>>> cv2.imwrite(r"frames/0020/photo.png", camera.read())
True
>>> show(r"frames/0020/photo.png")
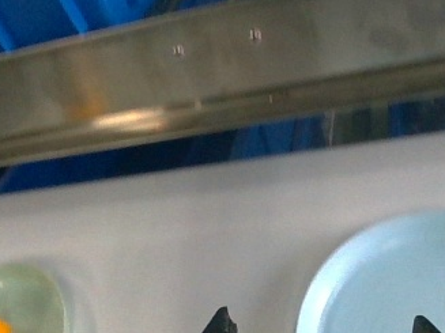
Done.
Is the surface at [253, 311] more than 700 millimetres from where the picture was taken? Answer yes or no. No
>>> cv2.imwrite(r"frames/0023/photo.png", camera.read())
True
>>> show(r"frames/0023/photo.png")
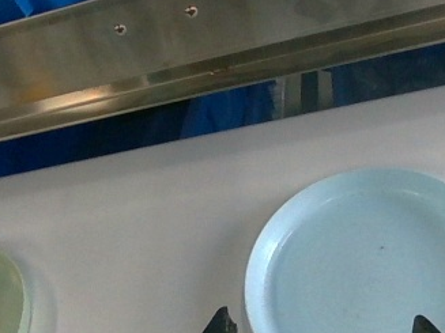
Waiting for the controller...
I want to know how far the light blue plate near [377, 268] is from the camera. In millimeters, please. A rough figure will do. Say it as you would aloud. Three hundred eighty-six millimetres
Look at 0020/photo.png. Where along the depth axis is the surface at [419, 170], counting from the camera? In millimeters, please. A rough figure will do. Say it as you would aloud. Four hundred thirty-five millimetres
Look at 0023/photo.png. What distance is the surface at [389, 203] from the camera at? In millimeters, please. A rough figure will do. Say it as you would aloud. Four hundred fifteen millimetres
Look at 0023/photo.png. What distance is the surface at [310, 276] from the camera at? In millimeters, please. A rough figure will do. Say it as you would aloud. Four hundred millimetres
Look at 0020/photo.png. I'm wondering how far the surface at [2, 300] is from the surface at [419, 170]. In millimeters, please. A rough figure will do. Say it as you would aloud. Three hundred eighty-nine millimetres
